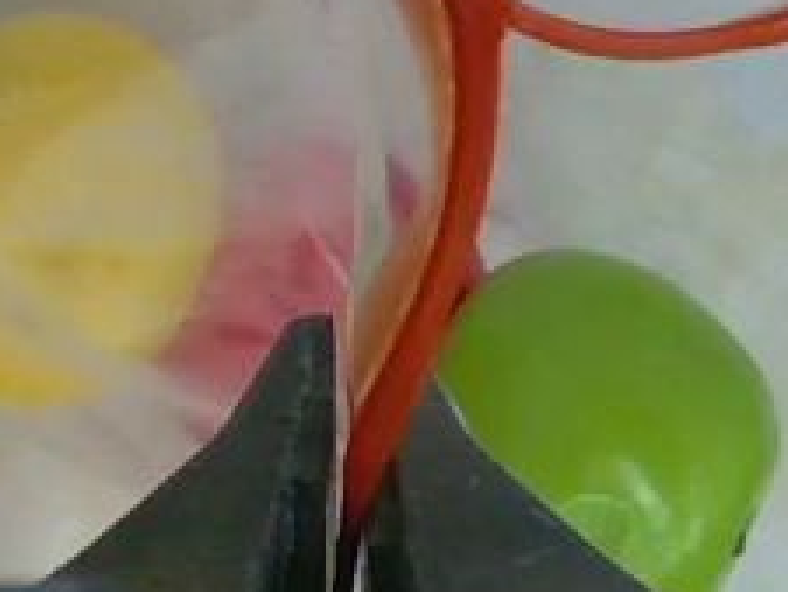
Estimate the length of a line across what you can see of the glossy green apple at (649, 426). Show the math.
Real span ~ 6.6 cm
Edges: (485, 282), (751, 516)
Span in the image = sqrt((751 - 485)**2 + (516 - 282)**2) = 354 px
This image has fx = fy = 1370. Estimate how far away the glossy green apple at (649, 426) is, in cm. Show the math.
Depth = focal length * real span / span in the image = 1370 * 6.6 / 354 = 25.5 cm
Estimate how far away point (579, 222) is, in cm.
38.3
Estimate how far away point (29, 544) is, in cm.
34.0
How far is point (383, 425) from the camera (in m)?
0.11
